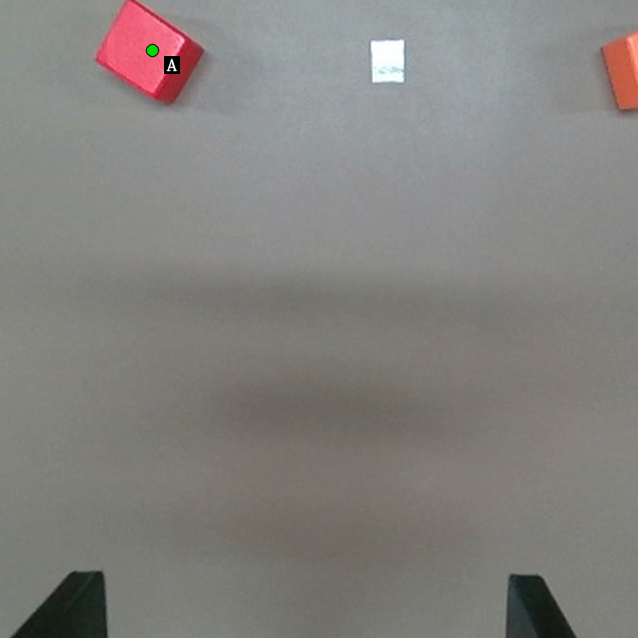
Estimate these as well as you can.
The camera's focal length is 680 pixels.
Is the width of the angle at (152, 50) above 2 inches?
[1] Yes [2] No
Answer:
[1] Yes
